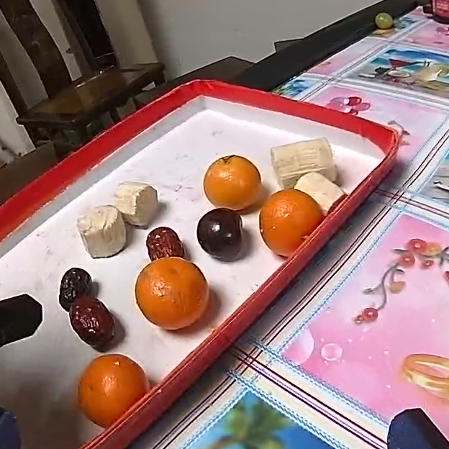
Question: Would light from a torch held at the dark date at (91,319) have to travel left or right across the picture to reach the orange at (172,293)?
A) left B) right
Answer: B

Question: Which direction, left or right from the camera's perspective, does the dark date at (91,319) travel if someone pushes it directly away from the orange at (172,293)?
A) right B) left
Answer: B

